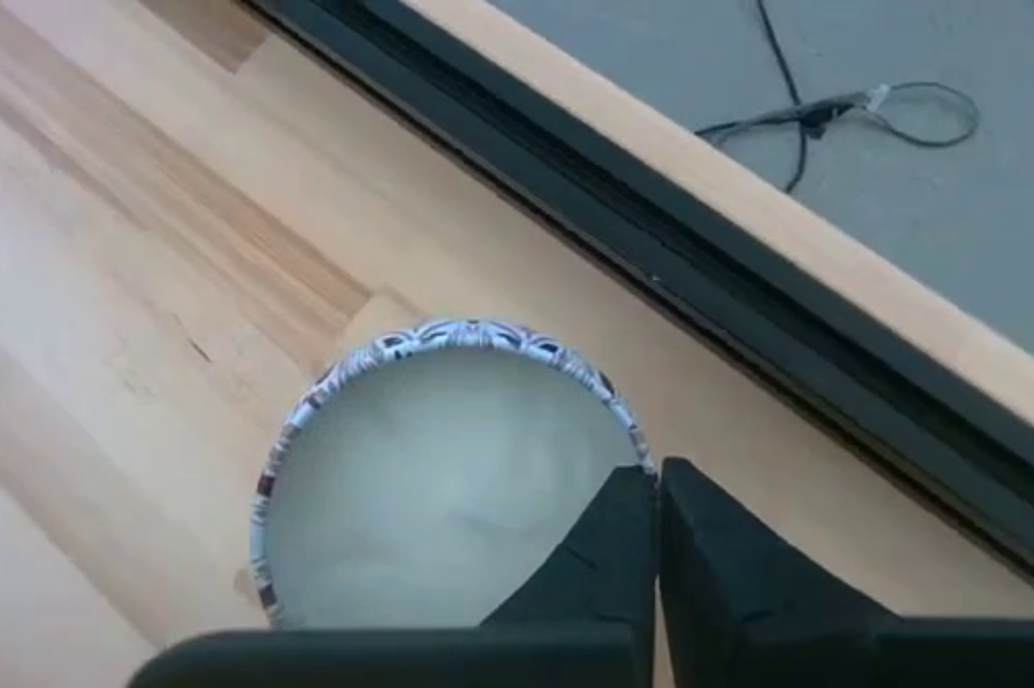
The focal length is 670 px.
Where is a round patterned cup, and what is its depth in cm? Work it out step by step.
Position in the image: (460, 433)
Edges: (267, 614), (571, 351)
Size in pixels = sqrt((571 - 267)^2 + (614 - 351)^2) = 402 px
Real size ≈ 6.5 cm
Depth = focal length * real size / size in pixels = 670 * 6.5 / 402 = 10.8 cm
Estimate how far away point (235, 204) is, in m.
0.174
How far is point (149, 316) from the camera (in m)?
0.169
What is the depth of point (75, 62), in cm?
18.9
